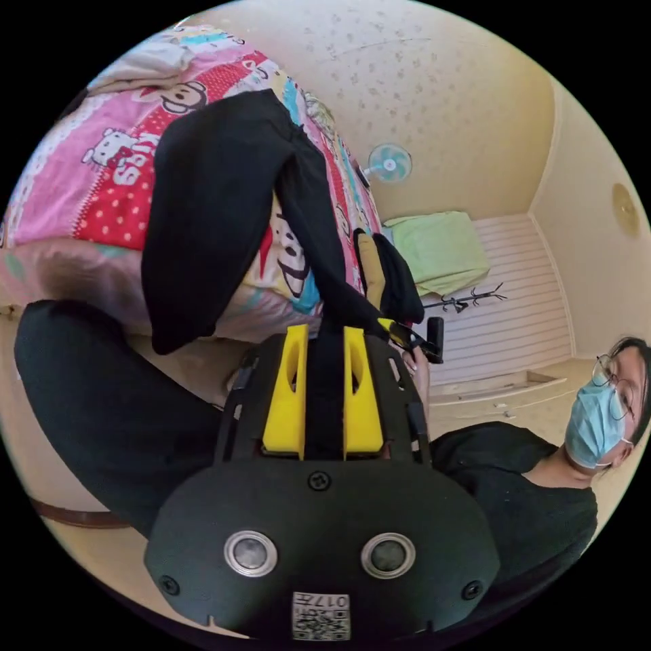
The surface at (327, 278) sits 37.6 centimetres from the camera.
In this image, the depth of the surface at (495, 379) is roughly 182.1 centimetres.
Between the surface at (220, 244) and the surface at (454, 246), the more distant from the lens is the surface at (454, 246).
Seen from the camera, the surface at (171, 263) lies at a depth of 16.2 centimetres.
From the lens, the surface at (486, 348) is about 188.6 centimetres away.
